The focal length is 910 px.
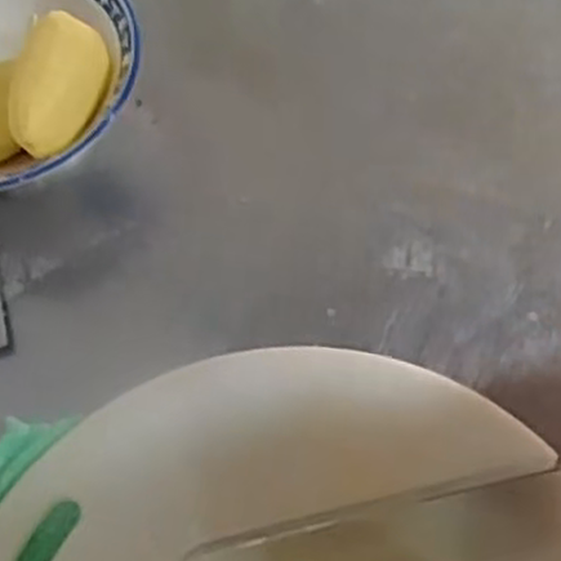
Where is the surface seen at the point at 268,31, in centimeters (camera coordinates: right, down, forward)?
(-0.9, -18.4, 69.0)

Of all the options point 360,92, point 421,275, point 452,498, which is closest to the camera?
point 452,498

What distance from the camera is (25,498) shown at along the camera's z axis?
1.706 ft

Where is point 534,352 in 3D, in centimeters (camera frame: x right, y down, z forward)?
(15.5, 4.4, 55.2)

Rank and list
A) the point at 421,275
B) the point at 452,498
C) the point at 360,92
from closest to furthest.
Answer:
1. the point at 452,498
2. the point at 421,275
3. the point at 360,92

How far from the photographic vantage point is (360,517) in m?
0.494

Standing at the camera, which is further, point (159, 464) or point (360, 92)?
point (360, 92)

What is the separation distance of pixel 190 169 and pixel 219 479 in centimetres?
23.1

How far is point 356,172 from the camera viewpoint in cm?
62.6

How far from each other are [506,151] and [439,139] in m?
0.046

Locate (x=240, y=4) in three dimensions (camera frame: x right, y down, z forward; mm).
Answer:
(-30, -209, 707)

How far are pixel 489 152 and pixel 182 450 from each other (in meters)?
0.291

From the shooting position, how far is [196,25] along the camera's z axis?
0.698 metres

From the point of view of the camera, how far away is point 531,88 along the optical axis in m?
0.651

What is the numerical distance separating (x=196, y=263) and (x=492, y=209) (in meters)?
0.197

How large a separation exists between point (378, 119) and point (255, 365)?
213mm

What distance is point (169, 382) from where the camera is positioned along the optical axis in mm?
541

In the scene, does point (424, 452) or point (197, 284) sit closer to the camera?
point (424, 452)

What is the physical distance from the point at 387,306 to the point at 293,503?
147mm

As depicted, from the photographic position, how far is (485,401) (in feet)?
1.718

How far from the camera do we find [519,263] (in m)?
0.580

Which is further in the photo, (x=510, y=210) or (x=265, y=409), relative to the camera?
(x=510, y=210)

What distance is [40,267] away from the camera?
612mm
